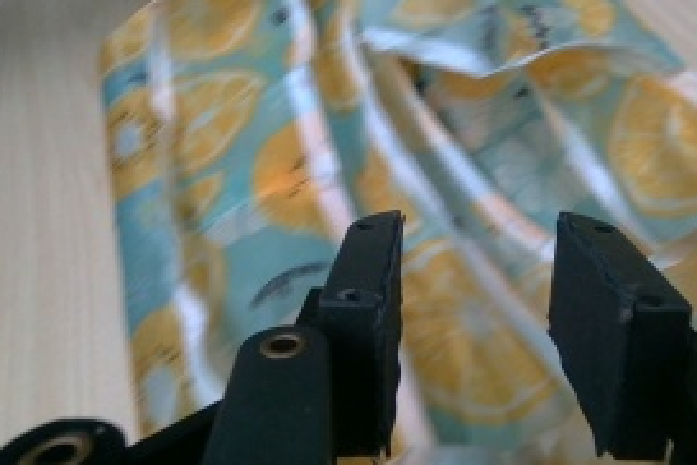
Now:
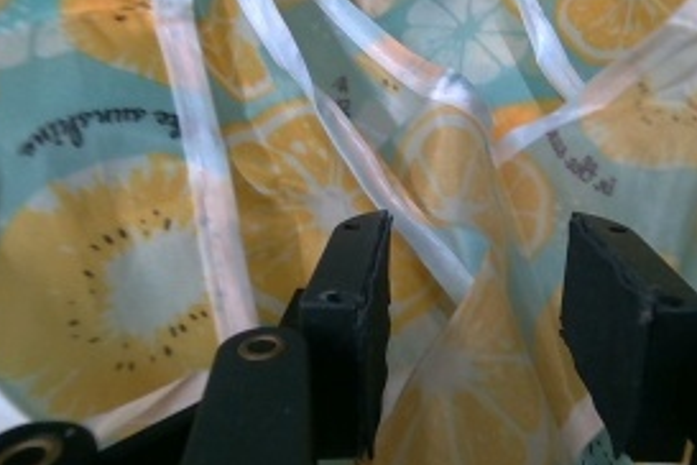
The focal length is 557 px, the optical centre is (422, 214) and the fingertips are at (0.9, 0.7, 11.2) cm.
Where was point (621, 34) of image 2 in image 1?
[666, 182]
